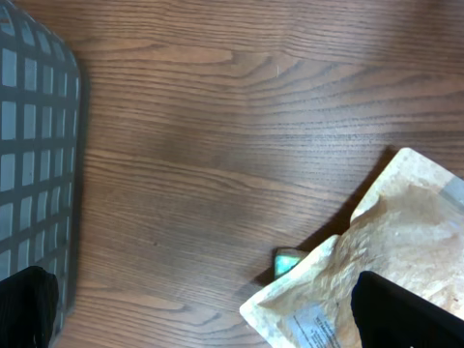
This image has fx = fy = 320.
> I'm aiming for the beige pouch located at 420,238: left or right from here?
Right
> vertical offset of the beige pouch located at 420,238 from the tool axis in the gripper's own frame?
Down: 7.5 cm
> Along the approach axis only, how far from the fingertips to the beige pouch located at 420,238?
12.1 cm
